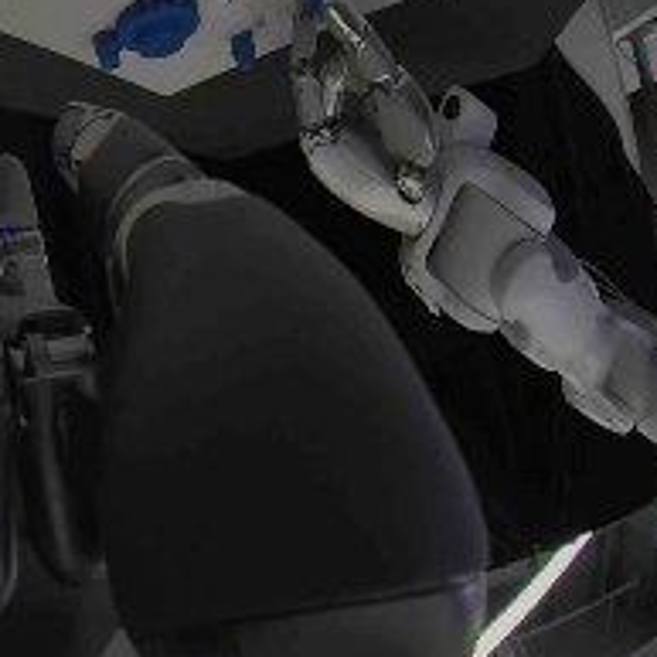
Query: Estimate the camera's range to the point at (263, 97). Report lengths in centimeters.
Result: Roughly 56.1 cm
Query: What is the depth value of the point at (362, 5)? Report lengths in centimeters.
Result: Roughly 36.4 cm
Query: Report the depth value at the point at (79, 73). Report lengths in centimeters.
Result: Roughly 32.4 cm
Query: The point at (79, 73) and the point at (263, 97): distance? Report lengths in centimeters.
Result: Roughly 27.6 cm
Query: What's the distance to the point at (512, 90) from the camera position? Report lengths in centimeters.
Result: Roughly 132.4 cm
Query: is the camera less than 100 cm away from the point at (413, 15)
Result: Yes
